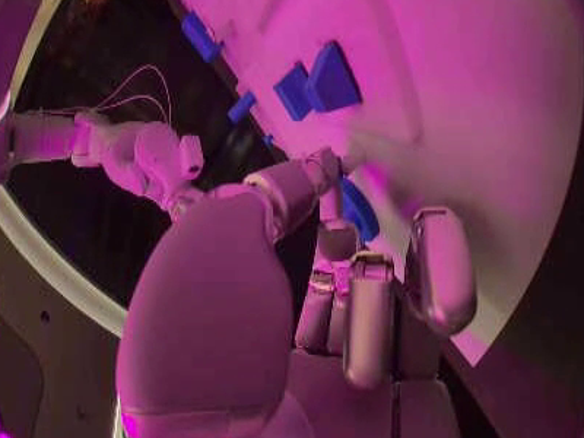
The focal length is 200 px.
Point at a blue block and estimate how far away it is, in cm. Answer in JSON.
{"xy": [332, 85], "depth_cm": 6.2}
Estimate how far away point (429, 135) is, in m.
0.055
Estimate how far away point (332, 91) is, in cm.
6.3
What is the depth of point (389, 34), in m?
0.041
